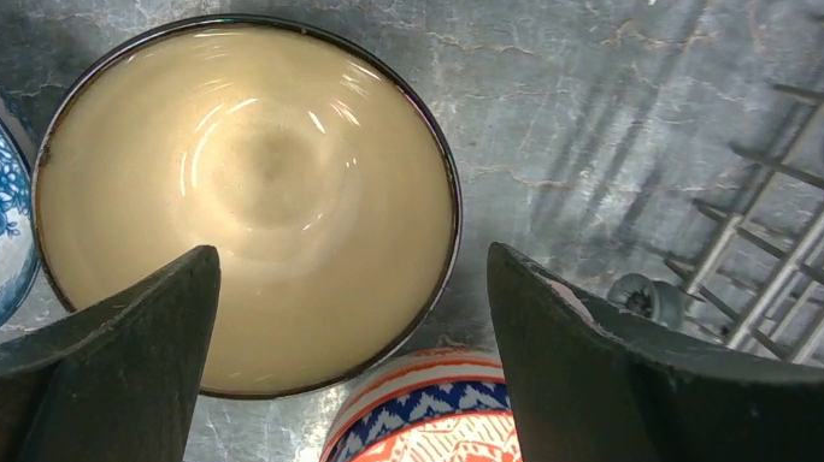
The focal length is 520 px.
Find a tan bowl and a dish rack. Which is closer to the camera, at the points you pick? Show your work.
Tan bowl: at (245, 140), depth ≈ 20.3 cm
Dish rack: at (783, 314), depth ≈ 26.9 cm
Depths: 20.3 < 26.9
Answer: tan bowl
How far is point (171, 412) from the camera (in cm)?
10.9
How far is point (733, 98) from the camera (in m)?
0.22
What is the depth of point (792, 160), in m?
0.24
